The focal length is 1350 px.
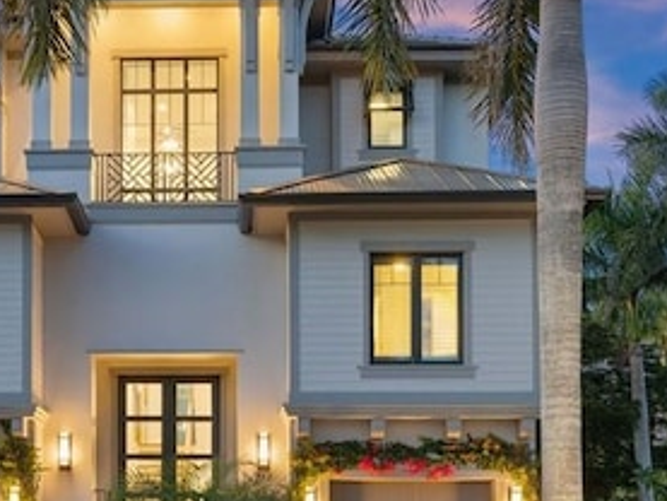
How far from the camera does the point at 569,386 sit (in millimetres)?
11549

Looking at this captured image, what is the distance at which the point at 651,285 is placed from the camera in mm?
36917

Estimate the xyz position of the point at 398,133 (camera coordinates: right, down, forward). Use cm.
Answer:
(116, -211, 2501)

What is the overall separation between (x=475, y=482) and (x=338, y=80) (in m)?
8.09

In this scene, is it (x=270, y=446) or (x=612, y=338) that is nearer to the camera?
(x=270, y=446)

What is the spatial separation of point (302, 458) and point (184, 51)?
25.5 ft

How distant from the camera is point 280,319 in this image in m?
21.8

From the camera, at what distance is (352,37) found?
49.8 ft

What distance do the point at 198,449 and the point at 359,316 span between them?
3.97m

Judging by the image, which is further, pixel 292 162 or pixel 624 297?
pixel 624 297

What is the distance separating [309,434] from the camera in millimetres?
20462

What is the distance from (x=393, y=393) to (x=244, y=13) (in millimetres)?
6931

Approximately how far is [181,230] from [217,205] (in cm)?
71

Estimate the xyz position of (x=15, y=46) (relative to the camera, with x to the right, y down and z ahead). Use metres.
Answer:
(-4.89, -3.15, 20.66)

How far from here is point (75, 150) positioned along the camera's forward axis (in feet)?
72.8

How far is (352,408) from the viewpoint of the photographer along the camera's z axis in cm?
2044

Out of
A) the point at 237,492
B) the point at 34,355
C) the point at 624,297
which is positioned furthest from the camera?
the point at 624,297

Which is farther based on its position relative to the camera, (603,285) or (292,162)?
(603,285)

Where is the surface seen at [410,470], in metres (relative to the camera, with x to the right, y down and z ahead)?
(1.16, 3.33, 20.49)

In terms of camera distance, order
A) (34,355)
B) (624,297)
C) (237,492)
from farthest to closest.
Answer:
1. (624,297)
2. (34,355)
3. (237,492)

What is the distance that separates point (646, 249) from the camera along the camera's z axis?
1397 inches

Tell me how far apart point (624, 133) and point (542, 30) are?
2171 cm

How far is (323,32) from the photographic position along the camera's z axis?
1004 inches
